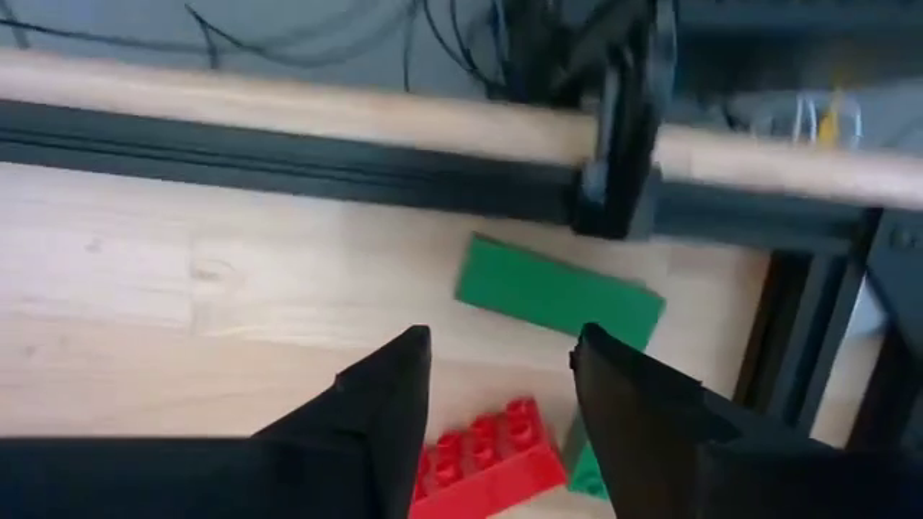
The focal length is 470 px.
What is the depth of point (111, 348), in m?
0.186
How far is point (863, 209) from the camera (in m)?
0.150
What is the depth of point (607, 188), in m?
0.144
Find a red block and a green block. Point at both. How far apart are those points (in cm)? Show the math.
Red block: at (492, 466), depth ≈ 16.5 cm
Green block: at (540, 290), depth ≈ 16.5 cm
Difference in the image plane ≈ 6.4 cm
Depth difference = 16.5 − 16.5 = 0.0 cm
Straight-line distance = √(difference in the image plane² + depth difference²) = √(6.4² + 0.0²) = 6.4 cm
